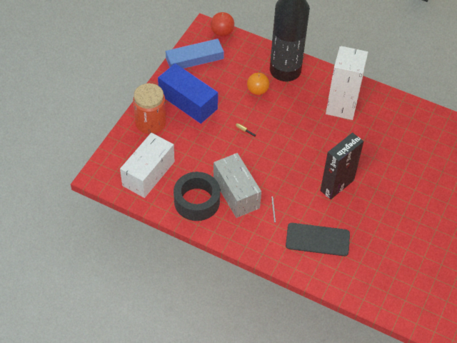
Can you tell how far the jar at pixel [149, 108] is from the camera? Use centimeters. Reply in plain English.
It's roughly 217 centimetres from the lens.
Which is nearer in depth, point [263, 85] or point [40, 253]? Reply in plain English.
Point [263, 85].
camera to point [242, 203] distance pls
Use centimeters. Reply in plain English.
Estimated at 207 centimetres.
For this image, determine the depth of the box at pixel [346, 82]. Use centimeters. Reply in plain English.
219 centimetres.
